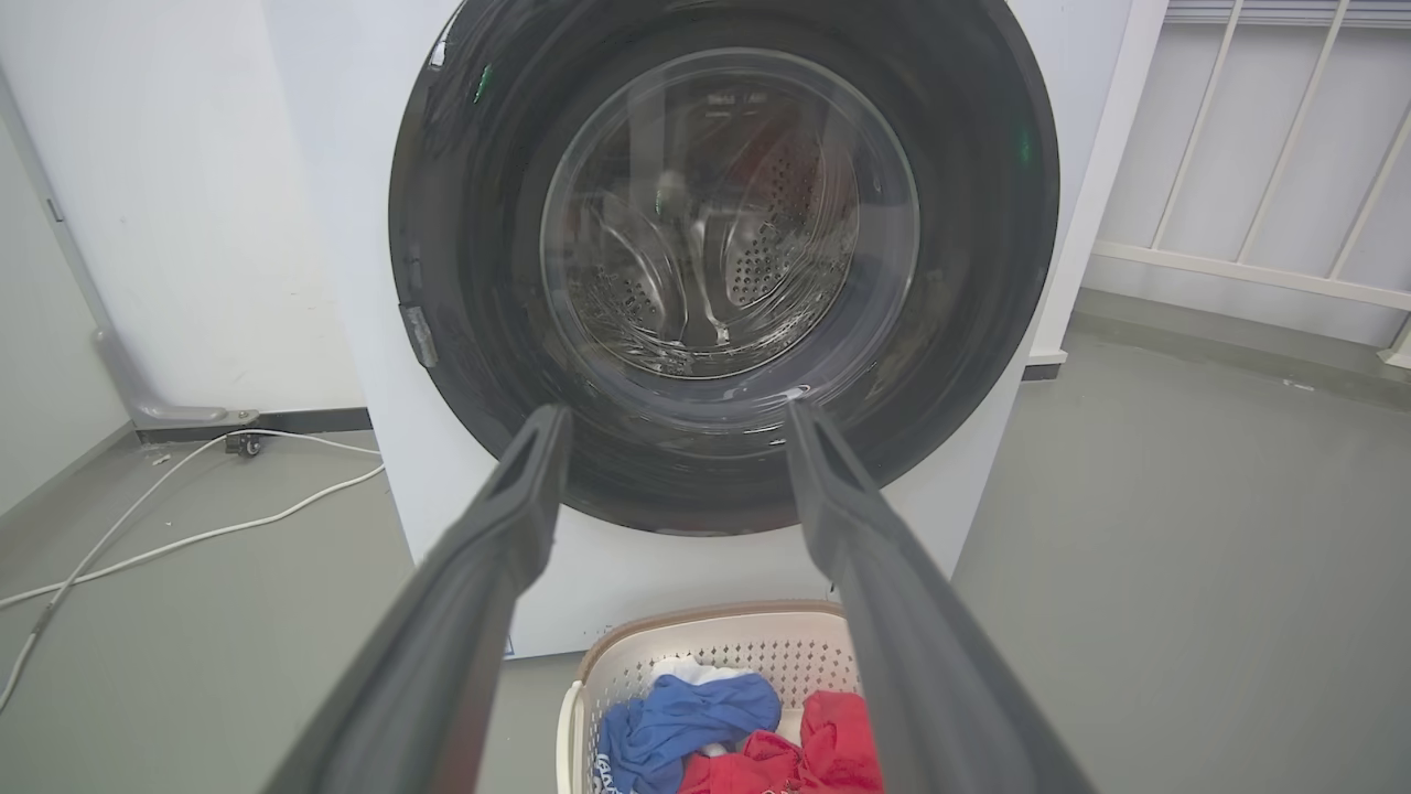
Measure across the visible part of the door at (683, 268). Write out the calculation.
Physical size ≈ 48.6 cm
Edge pixels: (394, 268), (1046, 268)
Size in pixels = 1046 - 394 = 652 px
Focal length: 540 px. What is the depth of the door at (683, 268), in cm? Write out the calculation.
Distance from the camera = focal length · physical size / size in pixels = 540 · 48.6 / 652 = 40.3 cm
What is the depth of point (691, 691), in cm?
51.0
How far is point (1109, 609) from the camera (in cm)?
72.7
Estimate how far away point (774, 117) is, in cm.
40.3
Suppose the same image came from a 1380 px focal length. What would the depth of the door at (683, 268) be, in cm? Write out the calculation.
Distance from the camera = focal length · physical size / size in pixels = 1380 · 48.6 / 652 = 102.9 cm
